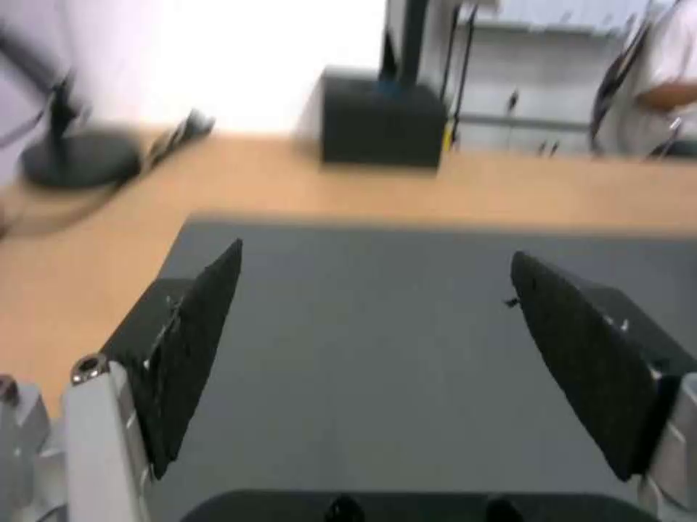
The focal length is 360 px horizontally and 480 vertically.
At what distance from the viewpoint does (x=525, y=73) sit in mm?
2761

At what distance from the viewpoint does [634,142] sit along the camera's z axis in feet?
5.96

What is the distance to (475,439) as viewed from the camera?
263 mm

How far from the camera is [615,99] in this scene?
6.181 feet

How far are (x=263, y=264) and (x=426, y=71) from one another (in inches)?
104.12

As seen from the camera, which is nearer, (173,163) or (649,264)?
(649,264)

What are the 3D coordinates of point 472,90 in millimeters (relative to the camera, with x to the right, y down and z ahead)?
(986, -1020, 2787)

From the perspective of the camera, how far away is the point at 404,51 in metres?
0.76

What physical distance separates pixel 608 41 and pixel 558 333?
3482 millimetres

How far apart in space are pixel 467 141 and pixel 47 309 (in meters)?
3.01

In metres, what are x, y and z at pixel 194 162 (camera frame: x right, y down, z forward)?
(-0.247, -0.122, 0.568)

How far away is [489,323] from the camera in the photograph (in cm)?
35.0

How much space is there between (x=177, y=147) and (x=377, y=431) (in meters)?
0.51

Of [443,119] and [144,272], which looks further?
[443,119]

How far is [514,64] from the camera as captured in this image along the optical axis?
8.926ft

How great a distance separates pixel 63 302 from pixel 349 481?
294mm

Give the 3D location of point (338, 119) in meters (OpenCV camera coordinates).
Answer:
(-0.014, -0.167, 0.552)

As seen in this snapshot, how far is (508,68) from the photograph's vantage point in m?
2.73

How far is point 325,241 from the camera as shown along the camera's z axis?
427mm

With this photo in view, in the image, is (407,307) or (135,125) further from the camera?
(135,125)

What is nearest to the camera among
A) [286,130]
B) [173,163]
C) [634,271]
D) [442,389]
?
[442,389]

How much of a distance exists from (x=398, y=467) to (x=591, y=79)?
135.25 inches

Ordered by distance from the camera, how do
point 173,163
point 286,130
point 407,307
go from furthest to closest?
point 286,130, point 173,163, point 407,307
